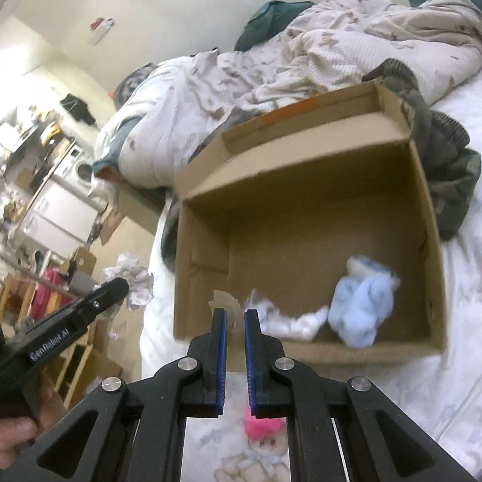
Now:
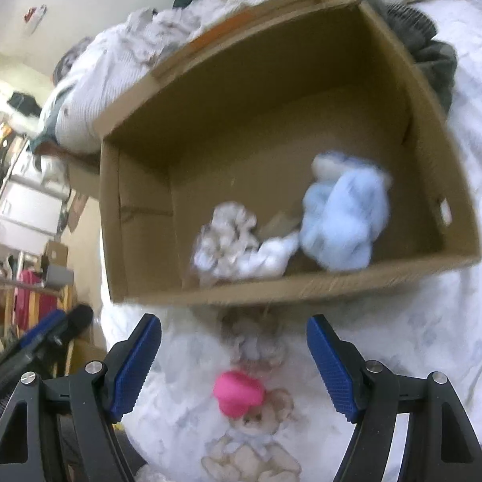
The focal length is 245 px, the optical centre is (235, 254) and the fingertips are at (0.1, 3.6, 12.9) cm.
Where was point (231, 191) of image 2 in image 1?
[281, 266]
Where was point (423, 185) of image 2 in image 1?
[425, 287]
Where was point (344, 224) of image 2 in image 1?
[360, 316]
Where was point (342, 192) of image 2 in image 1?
[362, 292]
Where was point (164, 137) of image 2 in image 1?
[233, 209]
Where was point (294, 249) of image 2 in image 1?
[323, 322]
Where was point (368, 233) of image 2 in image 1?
[375, 323]
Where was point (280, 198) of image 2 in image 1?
[319, 280]
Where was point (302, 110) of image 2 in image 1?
[347, 210]
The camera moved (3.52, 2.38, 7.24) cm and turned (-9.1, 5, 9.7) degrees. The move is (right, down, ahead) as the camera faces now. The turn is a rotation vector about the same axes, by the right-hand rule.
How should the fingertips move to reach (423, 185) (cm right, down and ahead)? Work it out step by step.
Same point in image 1: (425, 287)
Lens distortion: too large to triangulate
Depth ~ 14.4 cm
Right of the camera ~ 14.7 cm
Down from the camera ~ -5.5 cm
From the fingertips = (right, down, depth) - fingertips = (14.7, -5.5, 14.4) - (0.1, 3.6, 12.9) = (14.6, -9.1, 1.5) cm
Would closing now pinch that exact spot? no
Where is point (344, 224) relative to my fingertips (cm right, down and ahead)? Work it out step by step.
Same point in image 1: (360, 316)
Lens distortion: too large to triangulate
Depth ~ 13.3 cm
Right of the camera ~ 6.4 cm
Down from the camera ~ -1.8 cm
From the fingertips = (right, down, depth) - fingertips = (6.4, -1.8, 13.3) - (0.1, 3.6, 12.9) = (6.3, -5.4, 0.4) cm
Would closing now pinch that exact spot? no
